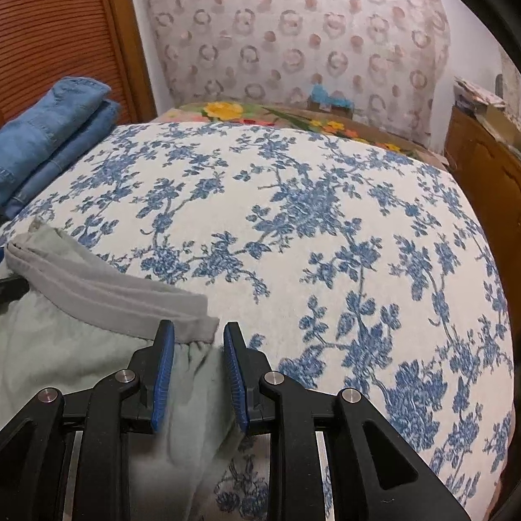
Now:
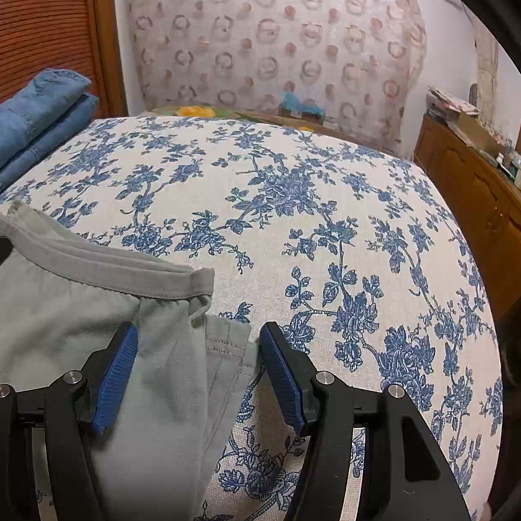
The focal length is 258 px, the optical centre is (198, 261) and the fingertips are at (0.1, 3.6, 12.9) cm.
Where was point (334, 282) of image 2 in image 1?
[350, 312]
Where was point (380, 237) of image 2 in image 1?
[404, 259]
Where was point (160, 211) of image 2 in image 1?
[179, 232]
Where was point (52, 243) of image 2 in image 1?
[68, 279]
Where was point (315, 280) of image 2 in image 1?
[332, 310]
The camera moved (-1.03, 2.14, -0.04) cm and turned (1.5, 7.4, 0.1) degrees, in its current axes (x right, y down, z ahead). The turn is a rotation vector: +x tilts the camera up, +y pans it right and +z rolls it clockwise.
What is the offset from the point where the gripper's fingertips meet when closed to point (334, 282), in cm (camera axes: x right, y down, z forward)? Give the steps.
In image 1: (350, 312)
Lens distortion: too large to triangulate
Depth by eye ≈ 14.1 cm
Right of the camera ≈ 8.3 cm
Down from the camera ≈ 1.3 cm
Offset = (right, down, depth) − fingertips = (8.3, 1.3, 14.1) − (0.1, 3.6, 12.9) = (8.2, -2.3, 1.2) cm
Is that point where the fingertips would close? no
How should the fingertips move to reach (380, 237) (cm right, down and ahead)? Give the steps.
In image 1: (404, 259)
Lens distortion: too large to triangulate
Depth by eye ≈ 16.5 cm
Right of the camera ≈ 14.3 cm
Down from the camera ≈ -1.9 cm
Offset = (right, down, depth) − fingertips = (14.3, -1.9, 16.5) − (0.1, 3.6, 12.9) = (14.2, -5.5, 3.6) cm
Is that point where the fingertips would close? no
